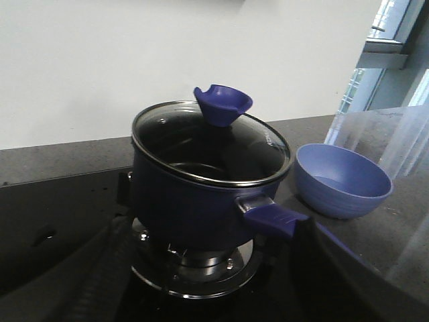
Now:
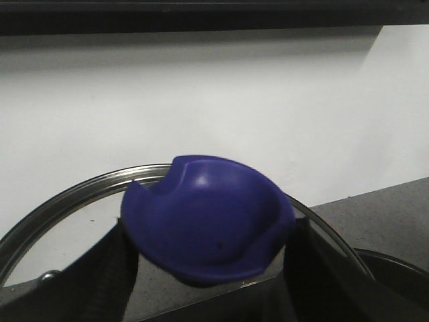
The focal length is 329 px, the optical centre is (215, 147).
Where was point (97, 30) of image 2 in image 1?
out of view
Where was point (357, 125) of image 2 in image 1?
[237, 59]
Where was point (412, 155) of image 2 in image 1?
[281, 95]
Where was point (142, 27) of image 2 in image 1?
out of view
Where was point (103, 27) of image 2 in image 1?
out of view
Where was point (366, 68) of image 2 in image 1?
[241, 10]
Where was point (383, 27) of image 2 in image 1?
out of view
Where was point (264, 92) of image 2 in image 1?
[159, 13]
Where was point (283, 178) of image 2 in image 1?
[177, 96]
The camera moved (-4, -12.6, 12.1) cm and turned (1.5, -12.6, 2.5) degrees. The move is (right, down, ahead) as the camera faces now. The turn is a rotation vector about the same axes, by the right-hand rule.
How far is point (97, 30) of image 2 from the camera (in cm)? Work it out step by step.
Same point in image 1: out of view, so can't triangulate
Estimated depth ~ 24.6 cm
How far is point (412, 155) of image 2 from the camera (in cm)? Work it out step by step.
Same point in image 1: (281, 95)
Lens distortion: small
With the camera's turn undone = (281, 95) rotated by (-1.5, 12.6, -2.5) degrees = (358, 96)
Disparity in y = 96 - 155 = -59 px
Pixels from centre = 96 - 147 = -51 px
Depth = (focal length * move down - pixels from centre * move ahead) / disparity = (329 * (-12.6) - (-51) * 12.1) / (-59) = (-4145.4 - (-617.1)) / (-59) = -3528.3 / (-59) = 59.8 cm
